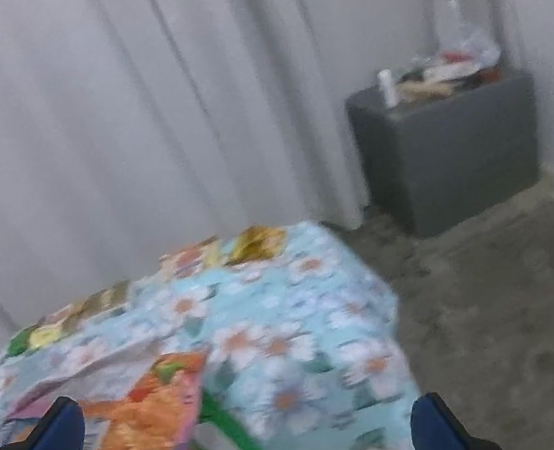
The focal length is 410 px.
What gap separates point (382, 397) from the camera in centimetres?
29.4

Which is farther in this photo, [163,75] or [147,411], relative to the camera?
[163,75]

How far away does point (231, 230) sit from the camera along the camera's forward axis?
50.12 inches

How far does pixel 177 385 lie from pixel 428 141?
0.964 m

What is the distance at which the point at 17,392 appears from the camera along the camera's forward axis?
0.442 metres

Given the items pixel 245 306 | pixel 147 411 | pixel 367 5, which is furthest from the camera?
pixel 367 5

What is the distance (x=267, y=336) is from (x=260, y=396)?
70 millimetres

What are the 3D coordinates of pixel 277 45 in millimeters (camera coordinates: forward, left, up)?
(1039, -7, 488)

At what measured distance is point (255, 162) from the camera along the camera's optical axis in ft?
3.844

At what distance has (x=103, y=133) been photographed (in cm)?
104.6

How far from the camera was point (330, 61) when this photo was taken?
1181mm

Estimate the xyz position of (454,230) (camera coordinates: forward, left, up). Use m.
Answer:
(1.160, -0.536, -0.003)

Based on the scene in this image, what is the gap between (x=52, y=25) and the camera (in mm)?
887

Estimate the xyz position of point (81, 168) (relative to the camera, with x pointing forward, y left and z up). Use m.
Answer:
(1.067, 0.549, 0.176)

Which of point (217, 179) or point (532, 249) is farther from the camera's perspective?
point (217, 179)

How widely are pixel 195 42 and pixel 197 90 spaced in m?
0.141

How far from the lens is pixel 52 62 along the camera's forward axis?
929 mm

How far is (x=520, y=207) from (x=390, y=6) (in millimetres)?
747

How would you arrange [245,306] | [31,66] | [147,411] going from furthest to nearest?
[31,66] > [245,306] > [147,411]

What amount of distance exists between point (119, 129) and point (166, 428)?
983 mm

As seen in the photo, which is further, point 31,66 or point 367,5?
point 367,5

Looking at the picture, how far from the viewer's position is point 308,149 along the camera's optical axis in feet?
4.008

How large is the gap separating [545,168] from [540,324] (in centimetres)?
71.6
